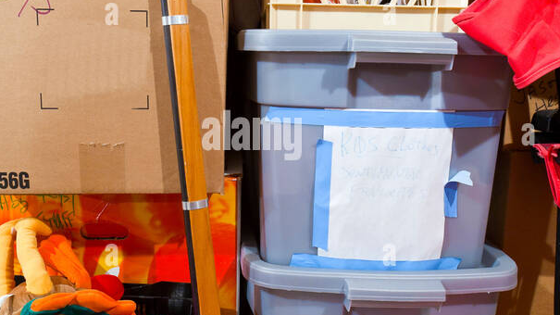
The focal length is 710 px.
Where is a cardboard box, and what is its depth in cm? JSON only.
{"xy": [83, 44], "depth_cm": 117.6}
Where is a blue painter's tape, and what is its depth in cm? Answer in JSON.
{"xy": [384, 118], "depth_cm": 122.3}
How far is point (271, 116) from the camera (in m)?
1.252
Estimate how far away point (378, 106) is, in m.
1.229
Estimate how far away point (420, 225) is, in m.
1.266
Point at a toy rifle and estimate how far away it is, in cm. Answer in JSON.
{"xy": [200, 248], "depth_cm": 120.9}
